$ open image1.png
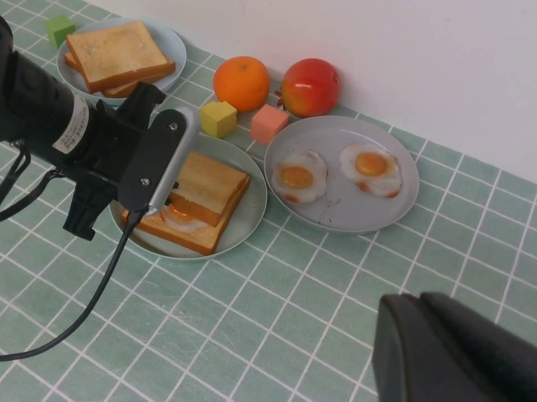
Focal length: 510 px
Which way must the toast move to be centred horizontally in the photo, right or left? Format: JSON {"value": "right"}
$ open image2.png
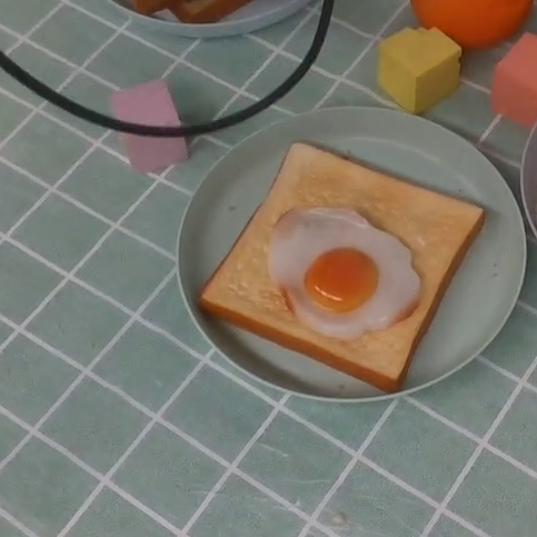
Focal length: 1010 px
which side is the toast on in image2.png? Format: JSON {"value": "right"}
